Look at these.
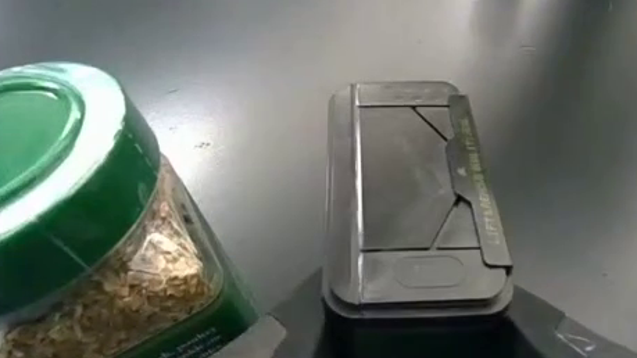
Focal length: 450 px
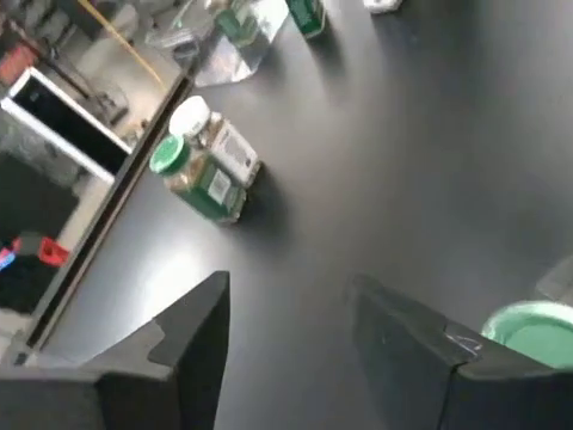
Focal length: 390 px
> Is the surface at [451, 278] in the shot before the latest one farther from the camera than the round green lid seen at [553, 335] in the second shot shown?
no
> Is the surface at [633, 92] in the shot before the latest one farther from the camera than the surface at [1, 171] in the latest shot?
no
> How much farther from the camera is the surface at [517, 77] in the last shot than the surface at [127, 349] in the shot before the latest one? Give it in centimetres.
27.1 centimeters
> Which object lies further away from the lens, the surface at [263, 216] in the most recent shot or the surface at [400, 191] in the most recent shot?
the surface at [263, 216] in the most recent shot
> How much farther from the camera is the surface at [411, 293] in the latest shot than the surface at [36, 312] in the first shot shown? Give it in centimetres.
22.9 centimeters
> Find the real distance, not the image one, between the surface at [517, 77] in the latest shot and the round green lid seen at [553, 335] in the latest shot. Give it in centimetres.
27.5 centimeters
